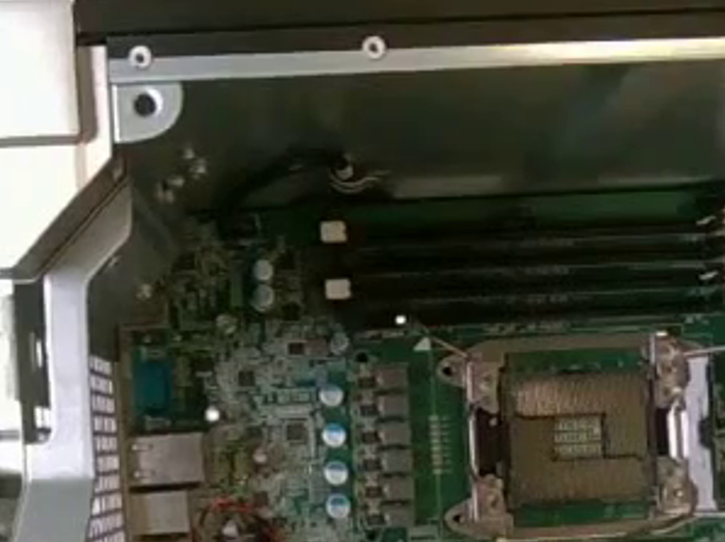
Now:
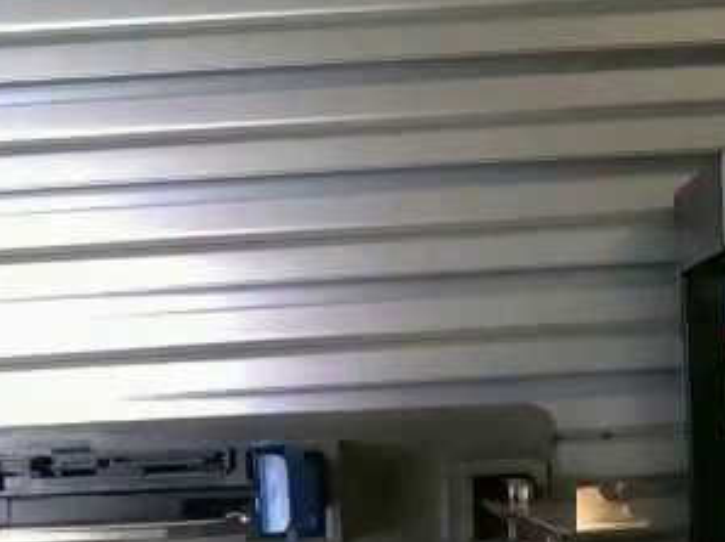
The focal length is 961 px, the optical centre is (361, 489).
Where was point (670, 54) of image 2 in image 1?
hidden
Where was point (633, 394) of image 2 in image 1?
hidden
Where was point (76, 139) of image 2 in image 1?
out of view
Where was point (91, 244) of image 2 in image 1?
out of view
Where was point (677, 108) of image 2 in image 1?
hidden
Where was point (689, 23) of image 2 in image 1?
hidden
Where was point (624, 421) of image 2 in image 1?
hidden
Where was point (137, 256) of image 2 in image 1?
out of view
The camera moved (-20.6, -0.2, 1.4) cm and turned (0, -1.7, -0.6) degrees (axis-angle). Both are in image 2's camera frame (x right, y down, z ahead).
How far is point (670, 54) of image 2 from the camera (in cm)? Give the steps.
Same point in image 1: hidden, so can't triangulate
Depth ≈ 35.2 cm
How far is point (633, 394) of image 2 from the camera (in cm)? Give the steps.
Same point in image 1: hidden, so can't triangulate
Depth ≈ 35.9 cm
